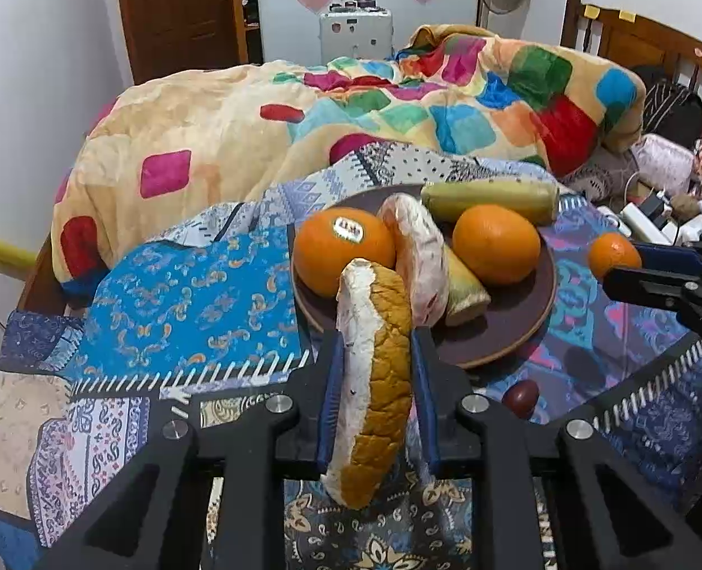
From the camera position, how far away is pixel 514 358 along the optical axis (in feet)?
0.659

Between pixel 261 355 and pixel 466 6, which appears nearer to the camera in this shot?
pixel 261 355

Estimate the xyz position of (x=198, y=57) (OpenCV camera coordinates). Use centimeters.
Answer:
(-112.9, -156.8, 189.5)

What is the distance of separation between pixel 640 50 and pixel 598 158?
0.874 meters

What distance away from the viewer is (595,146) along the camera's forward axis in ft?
1.651

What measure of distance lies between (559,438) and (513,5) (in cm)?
200.5

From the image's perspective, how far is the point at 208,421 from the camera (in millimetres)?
189

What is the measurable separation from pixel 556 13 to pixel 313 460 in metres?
1.999

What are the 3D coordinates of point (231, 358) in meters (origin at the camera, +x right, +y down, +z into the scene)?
(-0.080, 0.050, 0.220)

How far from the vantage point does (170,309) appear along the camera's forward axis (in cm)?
25.1

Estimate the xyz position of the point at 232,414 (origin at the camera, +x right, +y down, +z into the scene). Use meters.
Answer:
(-0.073, 0.080, 0.194)

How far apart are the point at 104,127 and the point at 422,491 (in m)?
0.760

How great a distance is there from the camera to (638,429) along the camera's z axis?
0.147 meters

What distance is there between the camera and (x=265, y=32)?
1.502 metres

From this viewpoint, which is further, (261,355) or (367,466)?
(261,355)

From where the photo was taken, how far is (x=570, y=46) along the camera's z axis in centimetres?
110.2

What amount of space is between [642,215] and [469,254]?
23.96 inches

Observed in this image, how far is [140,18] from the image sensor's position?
5.033ft

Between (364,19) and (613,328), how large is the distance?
167.5 centimetres

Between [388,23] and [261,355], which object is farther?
[388,23]

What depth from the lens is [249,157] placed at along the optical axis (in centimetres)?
47.6

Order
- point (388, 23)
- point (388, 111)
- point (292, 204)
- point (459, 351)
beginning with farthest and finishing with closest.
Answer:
1. point (388, 23)
2. point (388, 111)
3. point (292, 204)
4. point (459, 351)

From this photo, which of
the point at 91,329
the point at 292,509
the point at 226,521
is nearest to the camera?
the point at 226,521
